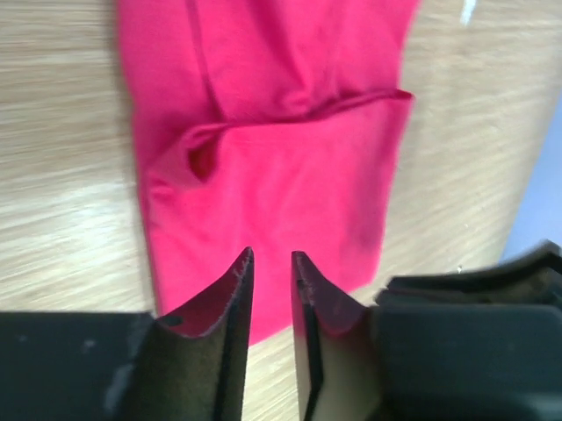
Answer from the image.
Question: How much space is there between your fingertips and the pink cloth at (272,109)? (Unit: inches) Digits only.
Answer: 4.3

